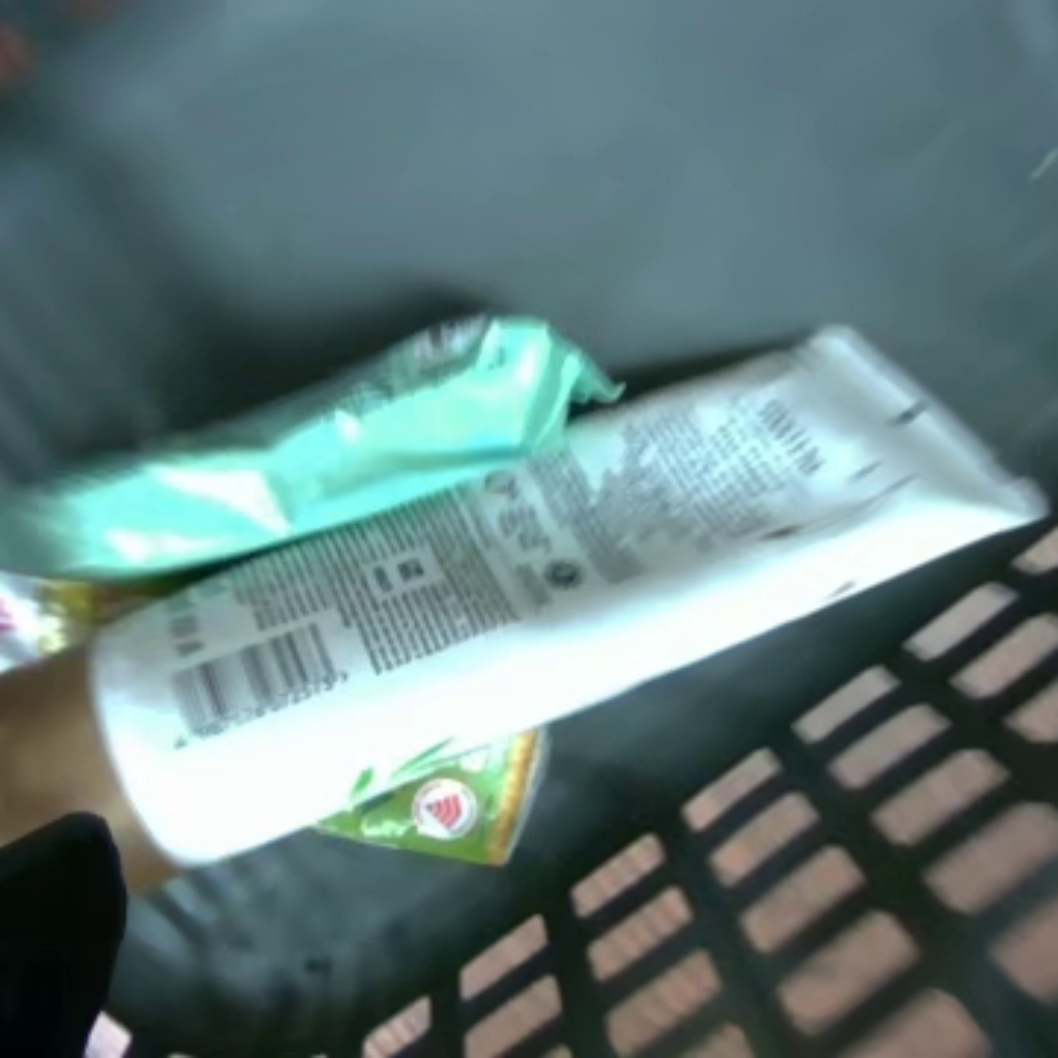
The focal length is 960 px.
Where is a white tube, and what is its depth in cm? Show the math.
Location: (750, 495)
Opposite edges: (116, 761), (944, 411)
Span in the image = sqrt((944 - 116)**2 + (761 - 411)**2) = 899 px
True span ~ 18.3 cm
Depth = focal length * true span / span in the image = 960 * 18.3 / 899 = 19.5 cm
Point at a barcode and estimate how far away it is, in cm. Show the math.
Location: (265, 677)
Opposite edges: (183, 707), (326, 654)
Span in the image = sqrt((326 - 183)**2 + (707 - 654)**2) = 153 px
True span ~ 2.5 cm
Depth = focal length * true span / span in the image = 960 * 2.5 / 153 = 15.7 cm
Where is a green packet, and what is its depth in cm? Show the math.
Location: (448, 409)
Opposite edges: (31, 572), (580, 353)
Span in the image = sqrt((580 - 31)**2 + (572 - 353)**2) = 591 px
True span ~ 11.5 cm
Depth = focal length * true span / span in the image = 960 * 11.5 / 591 = 18.7 cm
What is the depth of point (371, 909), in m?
0.265
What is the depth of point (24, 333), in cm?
22.7
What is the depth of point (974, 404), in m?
0.263
